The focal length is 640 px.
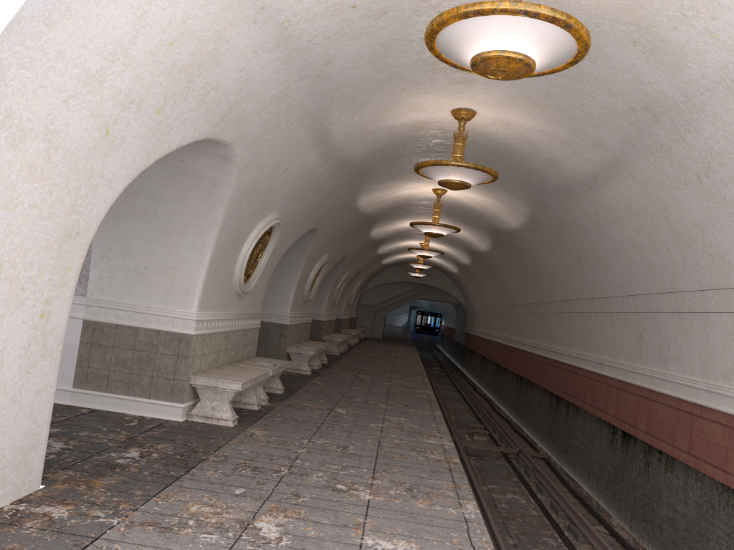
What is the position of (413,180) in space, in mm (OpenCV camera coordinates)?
(847, -1726, 11639)

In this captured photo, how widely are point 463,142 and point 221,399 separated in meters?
4.12

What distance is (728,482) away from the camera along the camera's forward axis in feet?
19.9

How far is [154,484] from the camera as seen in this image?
15.7 feet

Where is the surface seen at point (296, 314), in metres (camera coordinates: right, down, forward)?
(-1.54, 0.85, 13.85)

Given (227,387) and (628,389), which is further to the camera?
(628,389)

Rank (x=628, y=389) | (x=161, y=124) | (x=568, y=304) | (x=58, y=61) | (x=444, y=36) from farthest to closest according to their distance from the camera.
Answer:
1. (x=568, y=304)
2. (x=628, y=389)
3. (x=161, y=124)
4. (x=444, y=36)
5. (x=58, y=61)

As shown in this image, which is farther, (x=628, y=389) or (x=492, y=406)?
(x=492, y=406)

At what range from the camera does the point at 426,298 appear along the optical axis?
3395 centimetres

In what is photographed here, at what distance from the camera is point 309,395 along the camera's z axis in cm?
1027

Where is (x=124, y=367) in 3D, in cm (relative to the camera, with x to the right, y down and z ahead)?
(-274, 105, 717)

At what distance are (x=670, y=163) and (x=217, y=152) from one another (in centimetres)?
436

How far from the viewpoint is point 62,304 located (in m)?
4.33

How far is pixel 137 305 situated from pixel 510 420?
12682 mm

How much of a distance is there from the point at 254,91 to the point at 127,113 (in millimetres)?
1432

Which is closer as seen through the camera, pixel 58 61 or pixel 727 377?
pixel 58 61

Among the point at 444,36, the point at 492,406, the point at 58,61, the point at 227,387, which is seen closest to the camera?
the point at 58,61

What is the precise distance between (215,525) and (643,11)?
4.57 meters

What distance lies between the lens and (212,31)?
13.7 ft

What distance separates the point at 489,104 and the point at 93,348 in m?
5.28

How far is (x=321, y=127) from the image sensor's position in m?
7.11

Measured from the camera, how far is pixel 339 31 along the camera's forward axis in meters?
5.11

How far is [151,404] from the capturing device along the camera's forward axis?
7124 millimetres
